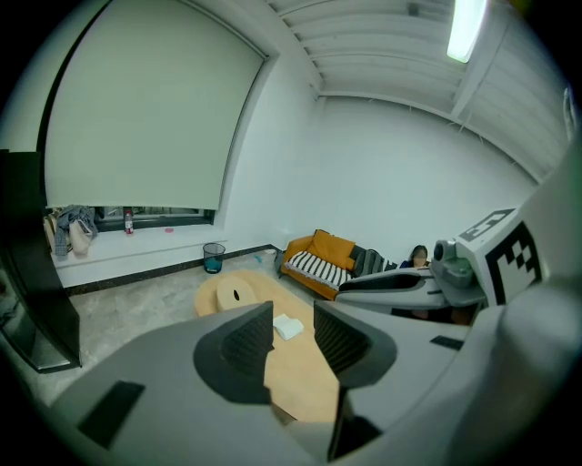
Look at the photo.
I need the actual distance from the teal bin at (x=212, y=257) to the orange sofa at (x=318, y=258), not the on-screen one.
3.8ft
Give me the range from the camera to the white folded napkin at (x=287, y=327).
1.7ft
Work out how far point (x=377, y=177) is from the camera's viewpoint.
4.7ft
How much extra depth does the orange sofa at (x=318, y=258) have over the teal bin at (x=212, y=257)?
0.9ft
Not the pixel distance, the real one: how far is point (x=352, y=313) from the white folded napkin at (x=287, y=327)?
1.9ft
Straight-line distance, point (x=377, y=177) to point (x=331, y=152)?
2.3ft
